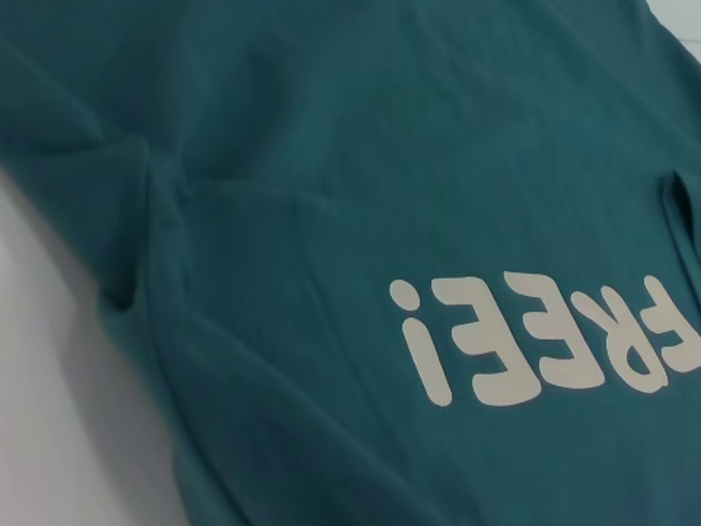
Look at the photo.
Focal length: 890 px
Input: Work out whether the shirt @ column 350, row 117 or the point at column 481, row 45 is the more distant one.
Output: The point at column 481, row 45 is farther.
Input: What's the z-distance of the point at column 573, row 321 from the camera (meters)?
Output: It's about 0.367 m away.
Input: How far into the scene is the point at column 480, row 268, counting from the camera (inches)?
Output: 14.1 in.
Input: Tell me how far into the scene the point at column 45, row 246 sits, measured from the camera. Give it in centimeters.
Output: That's 26.3 cm.
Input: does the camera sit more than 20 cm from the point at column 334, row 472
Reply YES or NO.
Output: YES.
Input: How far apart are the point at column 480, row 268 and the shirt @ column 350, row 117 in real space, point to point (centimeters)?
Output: About 8.3 cm.
